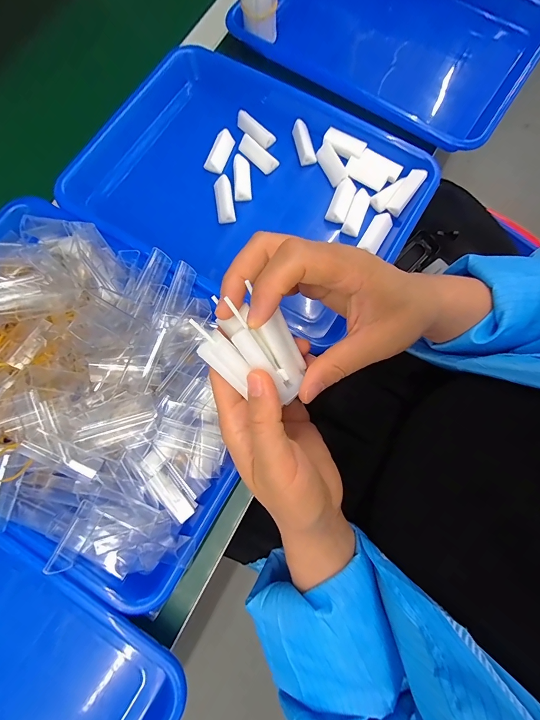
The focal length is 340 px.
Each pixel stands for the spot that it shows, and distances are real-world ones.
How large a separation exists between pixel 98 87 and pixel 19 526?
233.8cm

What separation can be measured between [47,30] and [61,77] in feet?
0.62

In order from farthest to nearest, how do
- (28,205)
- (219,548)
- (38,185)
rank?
(38,185) > (28,205) > (219,548)

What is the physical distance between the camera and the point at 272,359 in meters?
0.19

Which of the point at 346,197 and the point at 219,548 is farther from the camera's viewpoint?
the point at 346,197

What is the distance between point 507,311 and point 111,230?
34.3 cm

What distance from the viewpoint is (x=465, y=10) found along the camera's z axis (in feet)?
1.43

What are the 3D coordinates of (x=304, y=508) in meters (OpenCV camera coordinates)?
(0.019, 0.081, 0.183)

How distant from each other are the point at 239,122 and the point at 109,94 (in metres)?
2.08

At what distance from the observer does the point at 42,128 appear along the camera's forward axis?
1.82 meters

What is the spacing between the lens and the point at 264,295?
161 millimetres

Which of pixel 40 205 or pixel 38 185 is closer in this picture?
pixel 40 205

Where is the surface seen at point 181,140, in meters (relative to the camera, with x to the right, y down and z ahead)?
(-0.104, -0.256, 0.391)

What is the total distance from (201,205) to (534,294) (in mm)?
312

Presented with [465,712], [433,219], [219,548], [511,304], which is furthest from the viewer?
[433,219]

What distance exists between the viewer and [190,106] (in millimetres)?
398

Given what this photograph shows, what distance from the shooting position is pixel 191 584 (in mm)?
285

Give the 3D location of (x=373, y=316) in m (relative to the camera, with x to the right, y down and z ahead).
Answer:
(0.059, -0.025, 0.190)

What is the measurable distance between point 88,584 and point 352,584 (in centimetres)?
19.9

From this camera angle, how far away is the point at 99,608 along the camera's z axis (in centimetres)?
25.2

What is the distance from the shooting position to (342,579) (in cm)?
21.0

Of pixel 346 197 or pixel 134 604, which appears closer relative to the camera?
pixel 134 604

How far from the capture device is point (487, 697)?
0.14 meters
